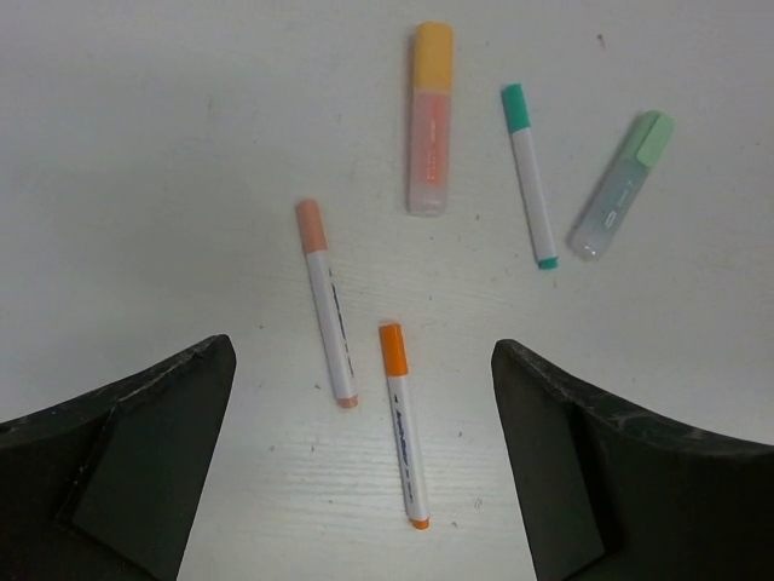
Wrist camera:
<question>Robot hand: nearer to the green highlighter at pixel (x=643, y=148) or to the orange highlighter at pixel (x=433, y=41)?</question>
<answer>the orange highlighter</answer>
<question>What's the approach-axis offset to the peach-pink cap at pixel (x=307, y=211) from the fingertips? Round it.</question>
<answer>13 centimeters</answer>
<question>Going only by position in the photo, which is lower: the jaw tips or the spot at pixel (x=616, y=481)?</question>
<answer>the spot at pixel (x=616, y=481)</answer>
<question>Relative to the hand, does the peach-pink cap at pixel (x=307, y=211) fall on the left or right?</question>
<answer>left</answer>
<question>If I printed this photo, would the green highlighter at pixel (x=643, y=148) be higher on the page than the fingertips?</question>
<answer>yes</answer>
